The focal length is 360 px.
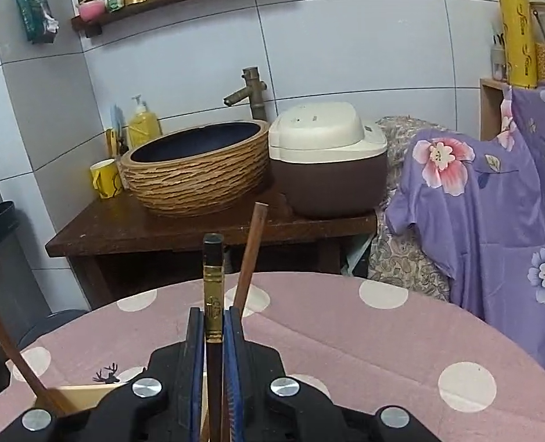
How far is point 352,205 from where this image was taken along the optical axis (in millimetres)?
676

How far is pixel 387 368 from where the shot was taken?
0.36 m

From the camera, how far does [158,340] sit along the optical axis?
0.44m

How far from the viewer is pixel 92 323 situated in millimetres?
483

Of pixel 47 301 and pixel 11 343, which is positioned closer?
pixel 11 343

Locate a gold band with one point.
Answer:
(214, 294)

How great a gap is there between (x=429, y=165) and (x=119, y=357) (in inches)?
25.05

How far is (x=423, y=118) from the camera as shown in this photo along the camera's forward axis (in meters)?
1.04

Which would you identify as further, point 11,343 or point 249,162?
point 249,162

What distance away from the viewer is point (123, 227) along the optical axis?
807 millimetres

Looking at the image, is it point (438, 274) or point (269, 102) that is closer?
point (438, 274)

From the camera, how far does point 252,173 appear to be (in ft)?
2.58

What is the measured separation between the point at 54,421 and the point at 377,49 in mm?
1126

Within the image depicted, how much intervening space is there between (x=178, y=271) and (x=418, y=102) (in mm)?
918

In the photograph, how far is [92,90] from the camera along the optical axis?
40.70 inches

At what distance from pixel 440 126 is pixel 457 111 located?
0.10 metres

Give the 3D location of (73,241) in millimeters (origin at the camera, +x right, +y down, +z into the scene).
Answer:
(-483, 48, 776)

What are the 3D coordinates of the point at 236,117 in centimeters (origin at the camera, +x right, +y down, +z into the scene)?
(-10.5, -32.3, 107.7)
